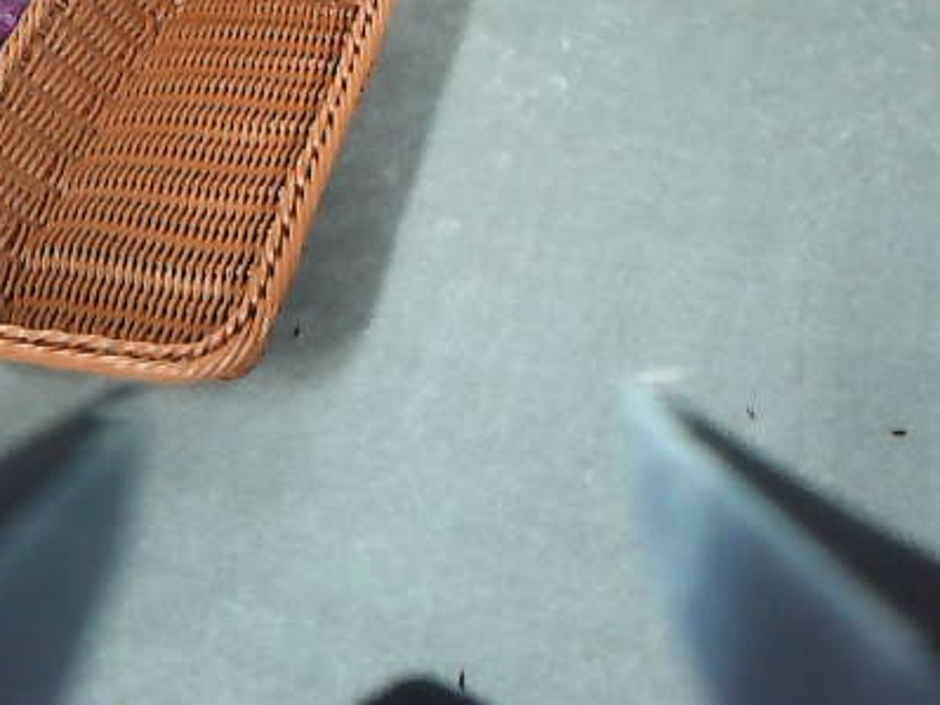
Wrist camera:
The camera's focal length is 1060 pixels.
Input: Forward gap along the approach axis between gripper tips and the brown wicker basket at (109, 215)?
Output: Estimated 36.5 centimeters.
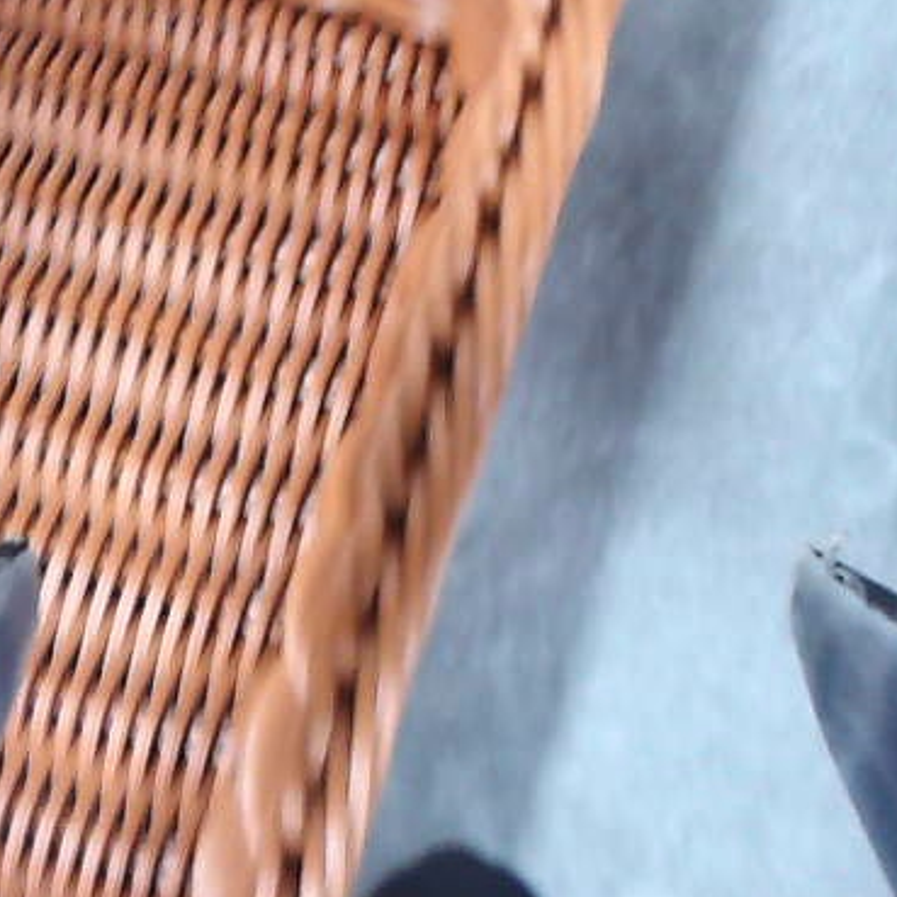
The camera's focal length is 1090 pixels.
Input: Forward gap along the approach axis between gripper tips and the brown wicker basket at (115, 130)?
Output: Estimated 10.5 centimeters.
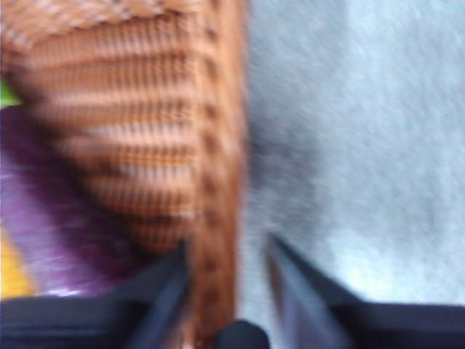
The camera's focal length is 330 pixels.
Input: Forward gap along the approach axis between gripper tips and the brown wicker basket at (133, 83)?
Output: Estimated 5.1 centimeters.
